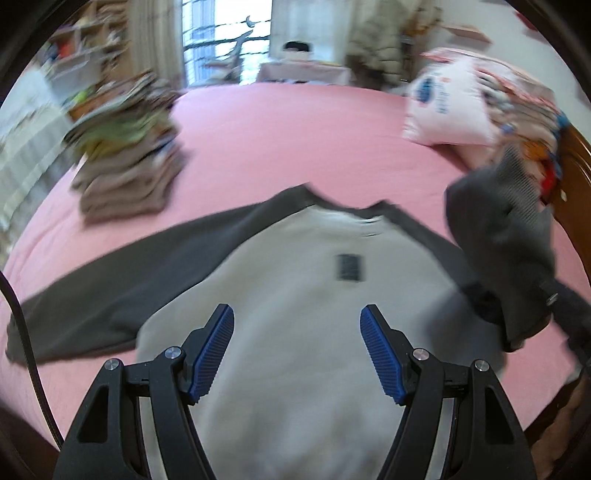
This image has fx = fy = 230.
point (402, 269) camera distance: 12.6 inches.
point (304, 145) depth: 22.4 inches.
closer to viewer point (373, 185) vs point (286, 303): Point (286, 303).
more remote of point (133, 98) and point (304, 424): Point (133, 98).
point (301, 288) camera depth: 11.3 inches.
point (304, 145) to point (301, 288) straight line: 17.1 inches.
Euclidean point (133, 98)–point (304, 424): 20.0 inches.
